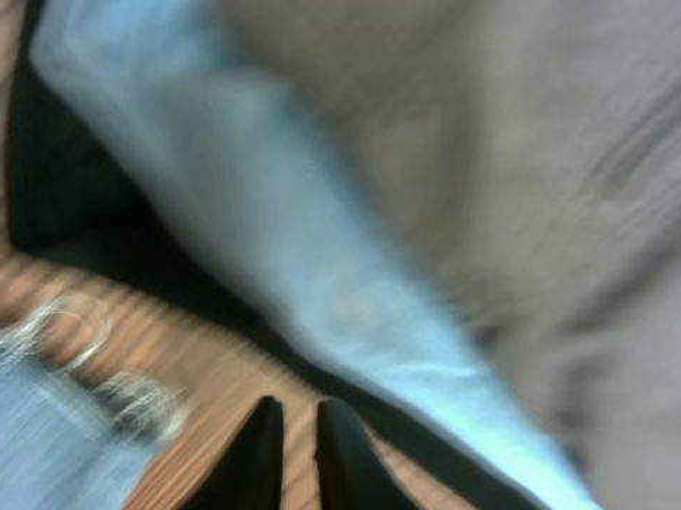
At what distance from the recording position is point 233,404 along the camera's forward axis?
162mm

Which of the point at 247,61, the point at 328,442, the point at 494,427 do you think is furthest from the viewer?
the point at 494,427

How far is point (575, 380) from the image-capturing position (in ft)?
0.591

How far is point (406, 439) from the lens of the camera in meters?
0.173

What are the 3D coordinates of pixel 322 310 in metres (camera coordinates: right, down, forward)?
(-0.006, 0.018, 0.149)

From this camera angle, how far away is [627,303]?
171 millimetres

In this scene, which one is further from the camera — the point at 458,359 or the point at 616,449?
the point at 616,449

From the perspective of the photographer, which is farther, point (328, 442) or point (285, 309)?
point (285, 309)

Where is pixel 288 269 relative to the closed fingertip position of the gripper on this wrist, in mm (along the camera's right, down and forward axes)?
(-7, -30, 48)

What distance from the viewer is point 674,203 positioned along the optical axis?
16.0cm

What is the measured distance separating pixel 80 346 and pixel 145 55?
0.303 feet

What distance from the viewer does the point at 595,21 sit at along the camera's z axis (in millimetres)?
136

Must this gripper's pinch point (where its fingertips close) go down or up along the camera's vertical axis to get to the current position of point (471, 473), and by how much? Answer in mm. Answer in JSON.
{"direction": "down", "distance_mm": 52}

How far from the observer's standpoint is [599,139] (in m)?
0.149

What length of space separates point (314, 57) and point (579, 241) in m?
0.105

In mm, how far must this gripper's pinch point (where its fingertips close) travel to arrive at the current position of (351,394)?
70

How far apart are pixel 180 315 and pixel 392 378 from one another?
75 mm

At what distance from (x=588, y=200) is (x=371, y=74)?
3.24 inches

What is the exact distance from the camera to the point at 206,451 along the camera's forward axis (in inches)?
6.57

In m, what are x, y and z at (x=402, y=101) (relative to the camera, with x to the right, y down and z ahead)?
(0.017, -0.044, 0.133)

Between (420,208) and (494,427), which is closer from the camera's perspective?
(420,208)

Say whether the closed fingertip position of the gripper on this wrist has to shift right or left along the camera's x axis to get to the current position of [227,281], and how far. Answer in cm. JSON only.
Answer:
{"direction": "left", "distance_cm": 2.6}

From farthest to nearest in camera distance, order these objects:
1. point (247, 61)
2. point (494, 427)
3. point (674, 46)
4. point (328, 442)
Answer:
1. point (494, 427)
2. point (674, 46)
3. point (247, 61)
4. point (328, 442)

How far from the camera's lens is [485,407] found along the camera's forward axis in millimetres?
175

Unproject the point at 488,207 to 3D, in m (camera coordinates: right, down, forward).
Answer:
(0.046, -0.015, 0.149)

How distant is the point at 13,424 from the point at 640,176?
0.223 metres

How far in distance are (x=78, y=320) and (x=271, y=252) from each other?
0.066 m
